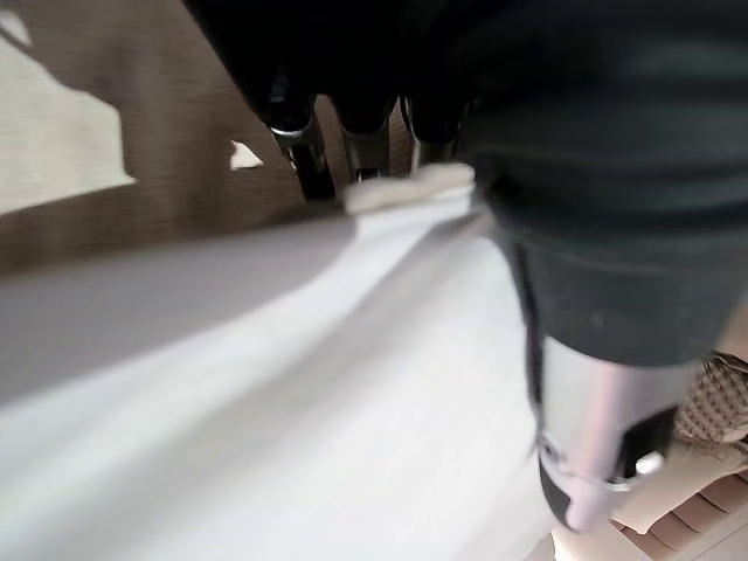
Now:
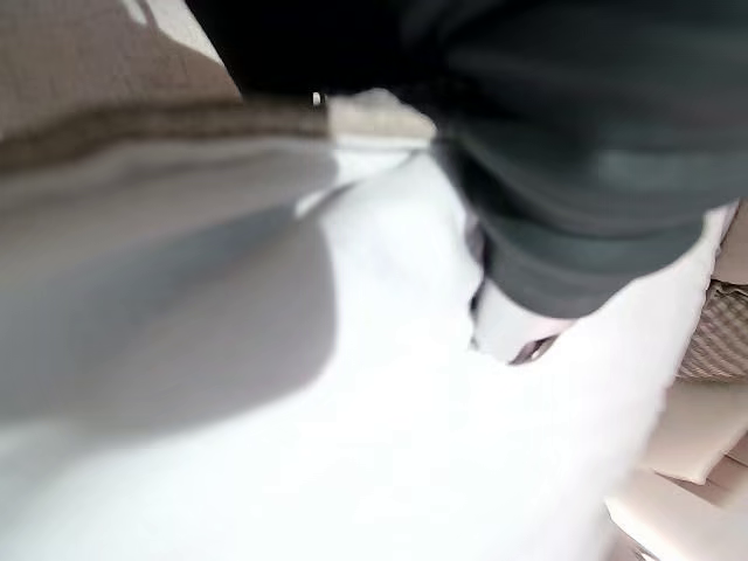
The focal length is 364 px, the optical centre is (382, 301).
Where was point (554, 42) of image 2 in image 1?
on the gripper
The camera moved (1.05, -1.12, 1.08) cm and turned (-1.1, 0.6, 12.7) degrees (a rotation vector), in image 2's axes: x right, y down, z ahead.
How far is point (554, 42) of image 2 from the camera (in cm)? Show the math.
Same point in image 1: it moves with the camera, so can't triangulate
Depth ≈ 6.3 cm
